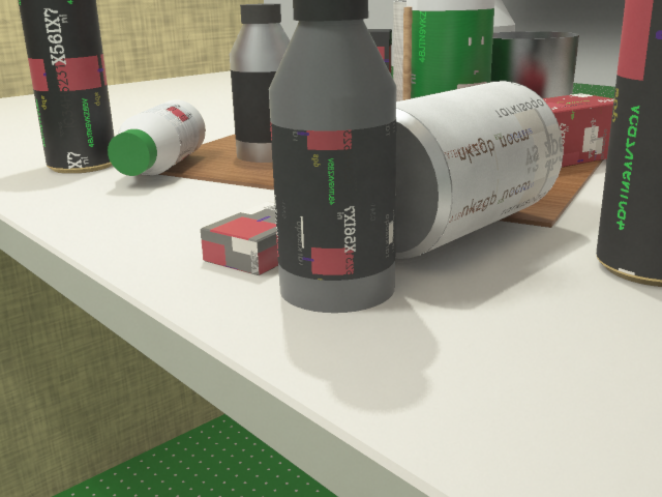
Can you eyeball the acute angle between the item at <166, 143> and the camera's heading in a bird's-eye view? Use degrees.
11
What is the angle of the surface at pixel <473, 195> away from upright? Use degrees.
4
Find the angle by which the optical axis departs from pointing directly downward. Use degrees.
69
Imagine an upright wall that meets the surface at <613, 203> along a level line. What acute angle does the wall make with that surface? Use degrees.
0
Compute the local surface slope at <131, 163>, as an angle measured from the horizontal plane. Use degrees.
90
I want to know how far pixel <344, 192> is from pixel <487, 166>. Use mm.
86
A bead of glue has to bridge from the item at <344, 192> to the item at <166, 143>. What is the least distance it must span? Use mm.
184
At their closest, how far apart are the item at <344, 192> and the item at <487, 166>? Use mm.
9
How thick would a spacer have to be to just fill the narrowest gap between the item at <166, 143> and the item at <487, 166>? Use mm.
169
